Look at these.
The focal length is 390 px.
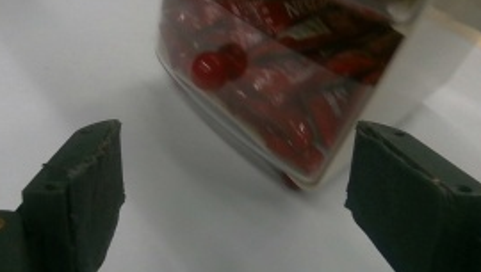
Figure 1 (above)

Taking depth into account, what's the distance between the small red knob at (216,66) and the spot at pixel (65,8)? 182 mm
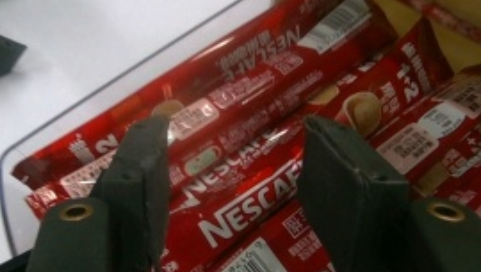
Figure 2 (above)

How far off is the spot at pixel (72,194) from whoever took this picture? 105 mm
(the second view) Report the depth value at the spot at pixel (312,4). 151 mm
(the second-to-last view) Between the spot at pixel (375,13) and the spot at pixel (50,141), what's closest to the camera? the spot at pixel (375,13)
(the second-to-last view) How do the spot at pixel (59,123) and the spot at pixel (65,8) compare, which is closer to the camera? the spot at pixel (59,123)
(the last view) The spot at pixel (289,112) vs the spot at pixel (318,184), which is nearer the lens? the spot at pixel (318,184)
